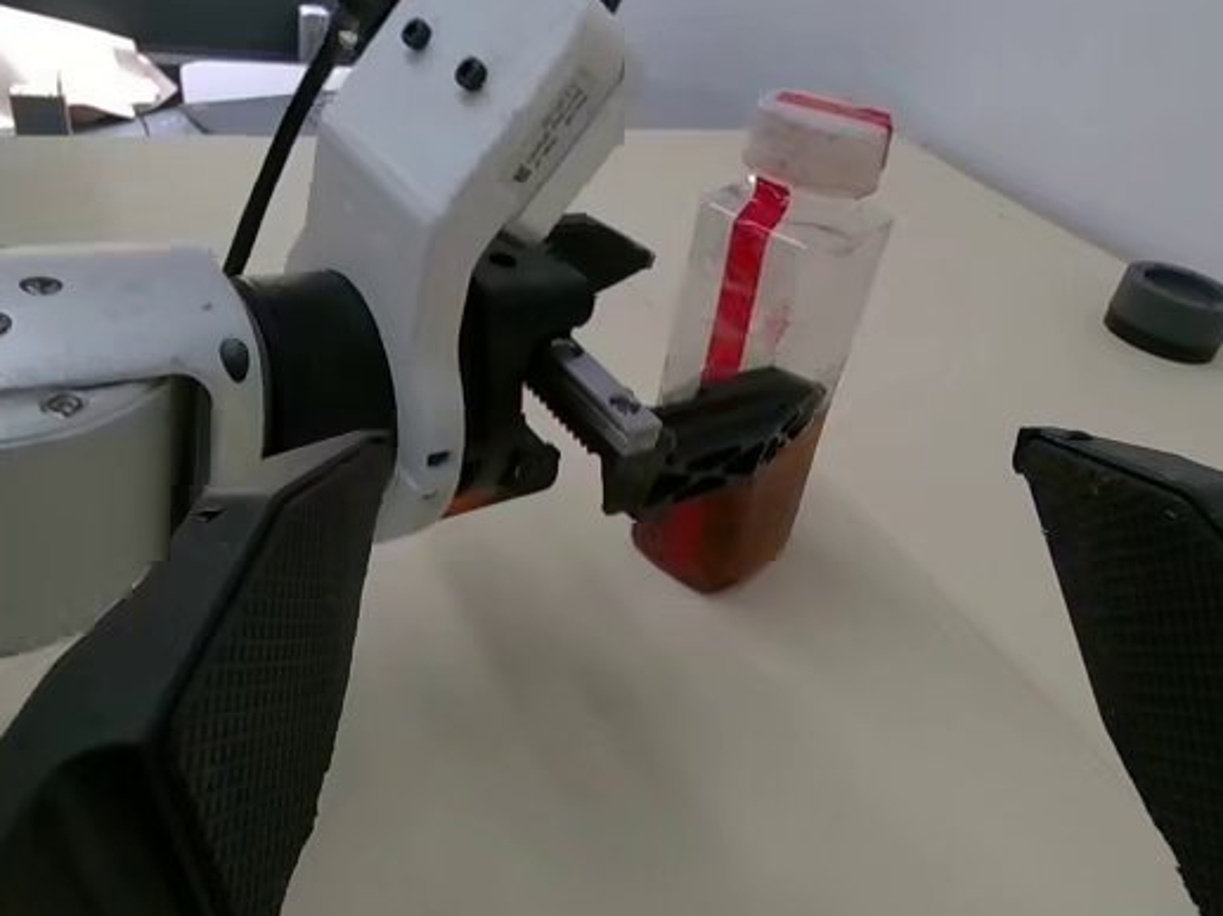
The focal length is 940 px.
Depth reading at the bottle? 243 mm
How much jaw opening does the cap near (810, 140) require? 25 mm
Please estimate the real-world length of the cap near (810, 140), taking its longest visible dimension. 36 mm
Please determine how far apart the bottle near (791, 242) and the cap near (810, 140) are. 27 mm
